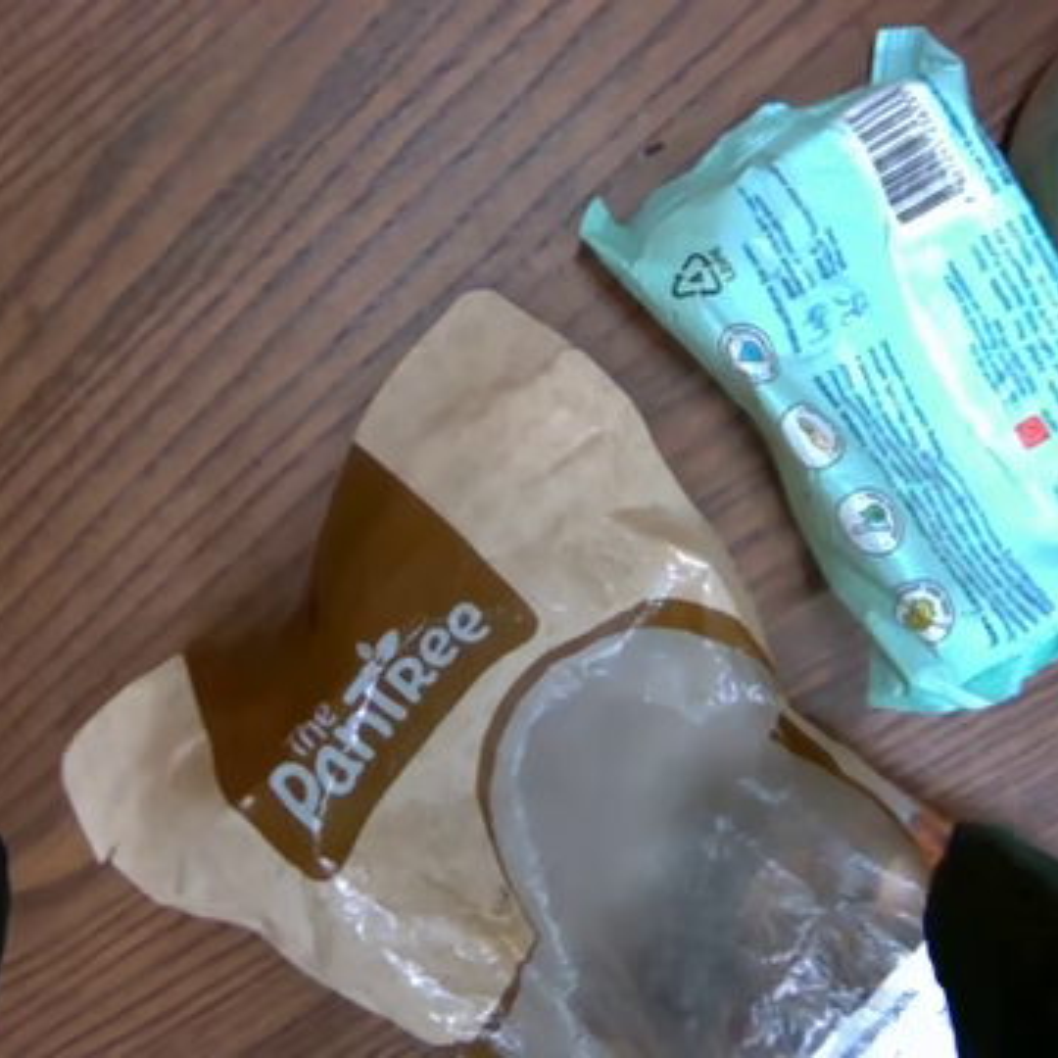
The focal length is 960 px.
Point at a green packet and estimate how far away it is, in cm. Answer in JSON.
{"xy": [839, 260], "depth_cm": 18.1}
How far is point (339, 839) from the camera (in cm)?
18.3
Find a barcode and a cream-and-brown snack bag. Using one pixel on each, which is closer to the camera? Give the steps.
Barcode: at (897, 130), depth ~ 18.1 cm
Cream-and-brown snack bag: at (486, 783), depth ~ 20.3 cm
Compare the depths: 18.1 < 20.3
Closer to the camera: barcode
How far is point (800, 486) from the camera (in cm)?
18.2
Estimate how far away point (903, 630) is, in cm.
18.0
